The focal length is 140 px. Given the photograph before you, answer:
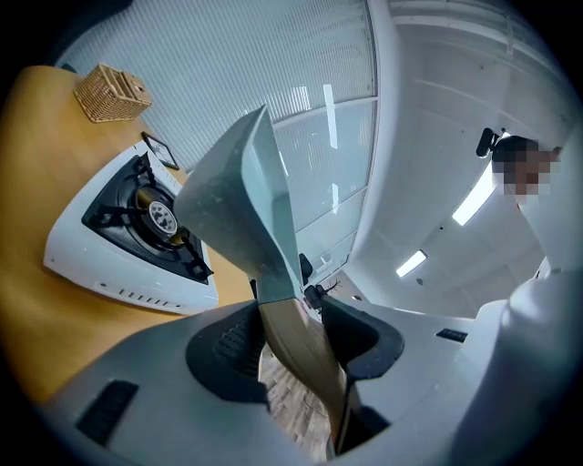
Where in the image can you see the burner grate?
[127, 224]

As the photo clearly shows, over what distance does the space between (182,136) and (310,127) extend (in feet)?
2.546

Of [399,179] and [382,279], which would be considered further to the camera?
[382,279]

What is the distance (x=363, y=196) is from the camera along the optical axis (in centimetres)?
177.5

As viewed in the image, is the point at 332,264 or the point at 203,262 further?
the point at 332,264

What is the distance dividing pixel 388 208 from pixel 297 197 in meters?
2.196

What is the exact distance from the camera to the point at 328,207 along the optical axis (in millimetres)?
1546

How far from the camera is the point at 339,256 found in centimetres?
304.7

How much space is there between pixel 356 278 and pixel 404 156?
10.903ft

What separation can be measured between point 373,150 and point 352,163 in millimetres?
301

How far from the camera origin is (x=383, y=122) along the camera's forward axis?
1014mm

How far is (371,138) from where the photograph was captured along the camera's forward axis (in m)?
1.105

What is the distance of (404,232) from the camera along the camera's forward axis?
2281 mm

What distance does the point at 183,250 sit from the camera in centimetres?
21.2

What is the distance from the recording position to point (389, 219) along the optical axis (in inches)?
97.14

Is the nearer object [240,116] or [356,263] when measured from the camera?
[240,116]

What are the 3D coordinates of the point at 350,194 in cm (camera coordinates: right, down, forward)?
(70.2, -46.2, 158.0)

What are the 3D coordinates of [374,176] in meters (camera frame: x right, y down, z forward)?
(1.063, -0.726, 1.558)
